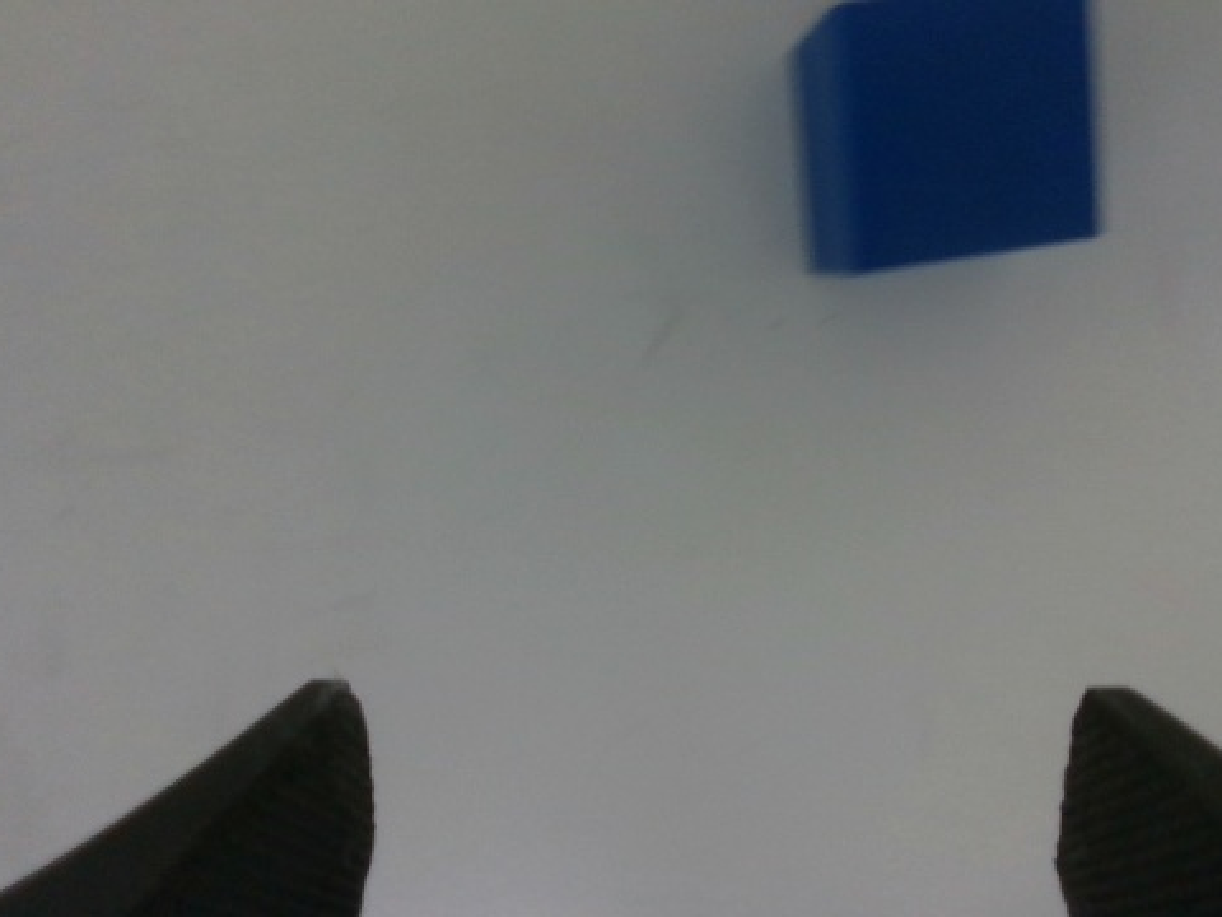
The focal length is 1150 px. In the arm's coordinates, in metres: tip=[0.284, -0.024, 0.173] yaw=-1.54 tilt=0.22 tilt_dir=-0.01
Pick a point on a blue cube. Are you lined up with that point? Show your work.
Blue cube: pixel (940, 80)
Spot straight below the gripper: (681, 495)
Offset right in the image ≈ 0.046 m
Offset up in the image ≈ 0.089 m
Image right, in the arm's axes = (cos(yaw), sin(yaw)) = (cos(-1.54), sin(-1.54)) = (0.031, -1.000)
Image up, in the arm's axes = (-sin(yaw), cos(yaw)) = (1.000, 0.031)
Move = offset right × image right + offset up × image up = 0.046 × (0.031, -1.000) + 0.089 × (1.000, 0.031) = (0.090, -0.043) m
Goal = tip + move = (0.284, -0.024) + (0.090, -0.043) = (0.374, -0.067) m
Distance to move = √(0.090² + (-0.043)²) = 0.100 m
Lined up (within 0.02 m)? 0.100 ≥ 0.02, so no
